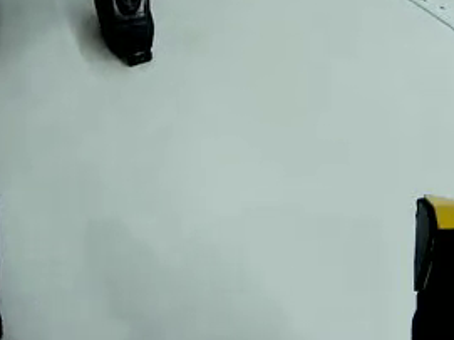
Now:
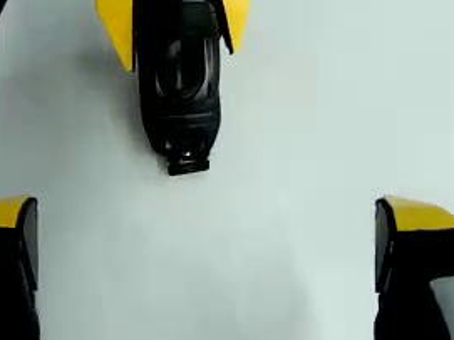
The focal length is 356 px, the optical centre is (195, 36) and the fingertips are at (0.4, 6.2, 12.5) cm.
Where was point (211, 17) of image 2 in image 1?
out of view
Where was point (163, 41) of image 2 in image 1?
out of view
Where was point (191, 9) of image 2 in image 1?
out of view
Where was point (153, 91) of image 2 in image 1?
[110, 11]
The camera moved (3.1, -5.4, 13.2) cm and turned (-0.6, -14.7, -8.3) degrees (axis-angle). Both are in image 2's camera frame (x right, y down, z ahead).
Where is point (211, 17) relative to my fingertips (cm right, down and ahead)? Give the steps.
In image 1: out of view, so can't triangulate
Depth: about 18.6 cm
Right of the camera = (x - centre x) * depth / focal length = (211 - 195) * 18.6 / 356 = 0.8 cm
Down from the camera = (y - centre y) * depth / focal length = (17 - 36) * 18.6 / 356 = -1.0 cm
Offset = (right, down, depth) - fingertips = (0.8, -1.0, 18.6) - (0.4, 6.2, 12.5) = (0.4, -7.2, 6.1) cm
Between the fingers? no
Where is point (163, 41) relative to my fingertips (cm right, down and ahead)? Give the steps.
In image 1: out of view, so can't triangulate
Depth: about 18.1 cm
Right of the camera = (x - centre x) * depth / focal length = (163 - 195) * 18.1 / 356 = -1.6 cm
Down from the camera = (y - centre y) * depth / focal length = (41 - 36) * 18.1 / 356 = 0.3 cm
Offset = (right, down, depth) - fingertips = (-1.6, 0.3, 18.1) - (0.4, 6.2, 12.5) = (-2.0, -5.9, 5.6) cm
Between the fingers? no
